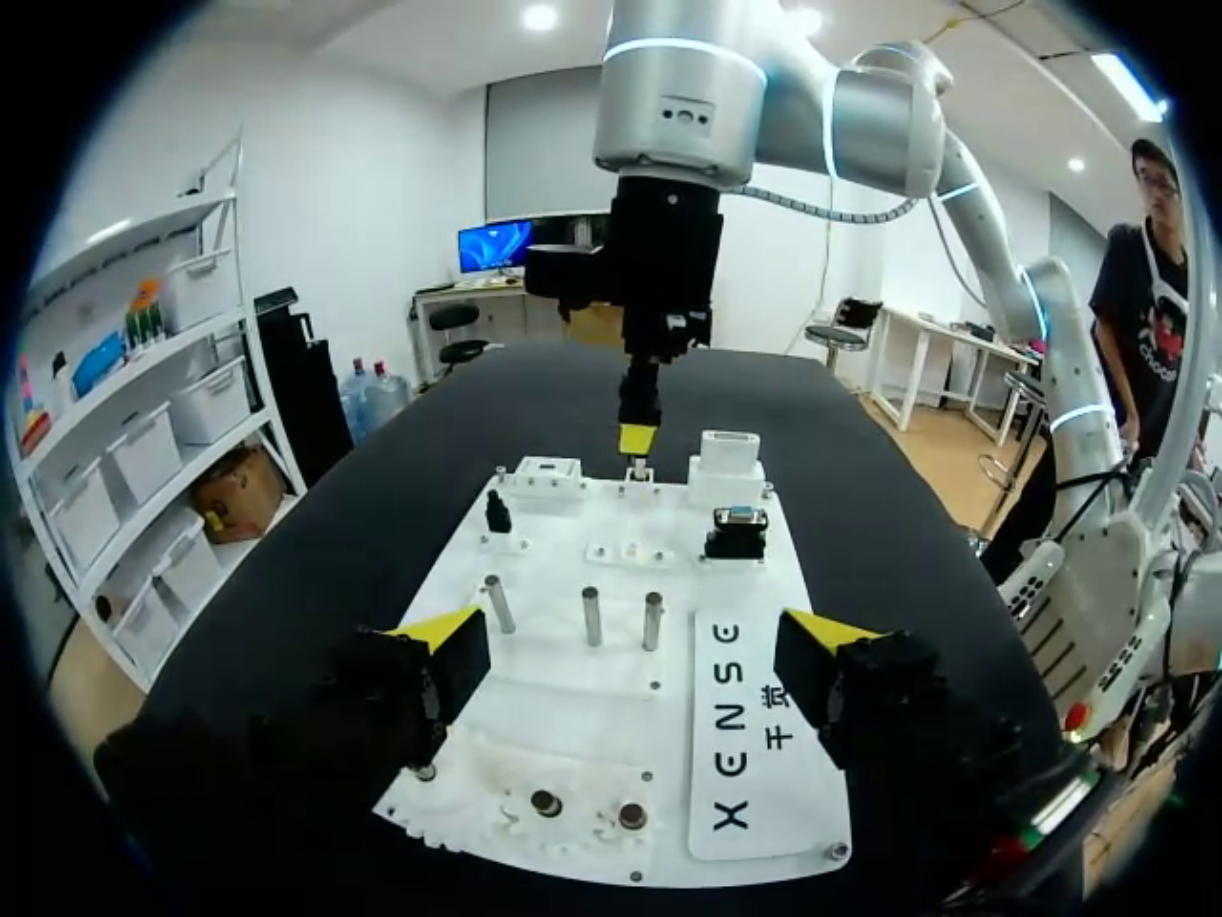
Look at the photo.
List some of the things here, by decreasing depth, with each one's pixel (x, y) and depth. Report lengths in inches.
white desk: [508, 316], 113.8 in
computer monitor: [503, 245], 102.9 in
black office chair: [445, 319], 79.6 in
black office chair: [850, 329], 76.3 in
white desk: [928, 329], 75.7 in
metal peg: [493, 585], 7.3 in
metal peg: [590, 597], 7.1 in
metal peg: [653, 600], 7.0 in
white assembly board: [631, 721], 6.5 in

